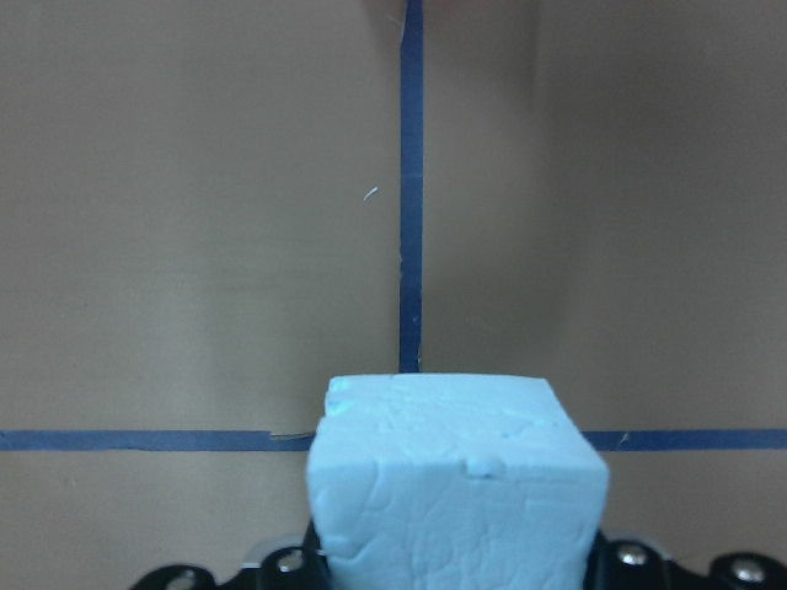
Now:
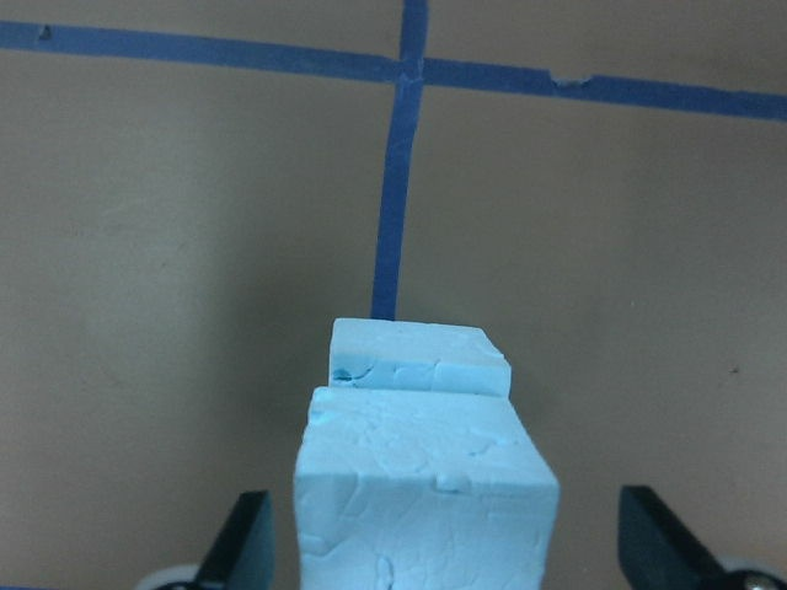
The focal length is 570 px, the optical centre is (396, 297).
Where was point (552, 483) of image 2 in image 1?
moved
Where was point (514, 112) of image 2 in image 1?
out of view
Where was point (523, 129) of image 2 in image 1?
out of view
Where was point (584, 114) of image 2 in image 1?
out of view
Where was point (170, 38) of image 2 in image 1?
[728, 432]
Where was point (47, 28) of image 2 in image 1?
[629, 433]
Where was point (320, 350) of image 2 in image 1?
out of view
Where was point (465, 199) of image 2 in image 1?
out of view
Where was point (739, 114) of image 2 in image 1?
out of view
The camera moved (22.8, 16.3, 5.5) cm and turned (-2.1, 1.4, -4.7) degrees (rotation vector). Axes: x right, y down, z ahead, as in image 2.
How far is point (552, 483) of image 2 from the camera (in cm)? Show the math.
Same point in image 1: it moved, so can't triangulate
Estimated depth ≈ 13.1 cm
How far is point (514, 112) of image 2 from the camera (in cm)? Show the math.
Same point in image 1: out of view, so can't triangulate
Estimated depth ≈ 22.3 cm
